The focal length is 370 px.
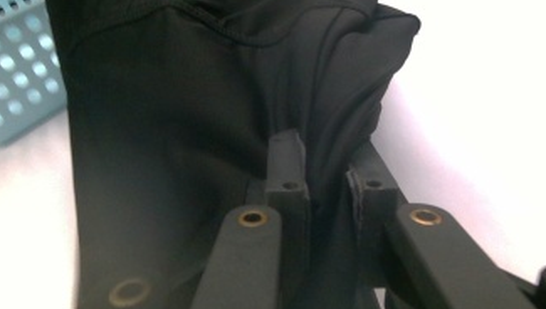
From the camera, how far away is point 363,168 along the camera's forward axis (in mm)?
92

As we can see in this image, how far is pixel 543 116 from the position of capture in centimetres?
21.2

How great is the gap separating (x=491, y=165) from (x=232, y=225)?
17.9 centimetres

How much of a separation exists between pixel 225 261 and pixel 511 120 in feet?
0.71

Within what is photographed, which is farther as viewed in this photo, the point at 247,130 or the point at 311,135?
the point at 247,130

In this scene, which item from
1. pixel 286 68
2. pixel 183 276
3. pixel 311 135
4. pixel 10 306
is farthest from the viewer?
pixel 10 306

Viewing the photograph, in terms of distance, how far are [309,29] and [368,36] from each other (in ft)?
0.08

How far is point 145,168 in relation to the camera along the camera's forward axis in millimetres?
163

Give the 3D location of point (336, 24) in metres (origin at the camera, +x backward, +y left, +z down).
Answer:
(-0.136, -0.024, -0.049)

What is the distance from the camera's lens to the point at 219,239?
0.07 m

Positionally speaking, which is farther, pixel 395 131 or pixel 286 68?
pixel 395 131

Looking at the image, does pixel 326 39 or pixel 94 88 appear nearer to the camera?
pixel 326 39

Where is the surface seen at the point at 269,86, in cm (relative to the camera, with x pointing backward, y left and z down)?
(-15.7, 0.1, -2.9)

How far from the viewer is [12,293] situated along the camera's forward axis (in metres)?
0.20

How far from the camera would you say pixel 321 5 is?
0.15 meters

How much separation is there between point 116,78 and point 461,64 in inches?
8.98

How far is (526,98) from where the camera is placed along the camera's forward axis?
0.22 m

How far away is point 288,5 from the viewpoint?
0.538ft

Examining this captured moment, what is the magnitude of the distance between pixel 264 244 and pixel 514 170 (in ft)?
0.60

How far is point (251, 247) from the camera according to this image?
0.217 ft

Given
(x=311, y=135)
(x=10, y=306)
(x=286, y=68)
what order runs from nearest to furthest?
(x=311, y=135) < (x=286, y=68) < (x=10, y=306)

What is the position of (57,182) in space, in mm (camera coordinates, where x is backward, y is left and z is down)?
(-253, 146, 19)

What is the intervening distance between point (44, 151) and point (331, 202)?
0.26 metres
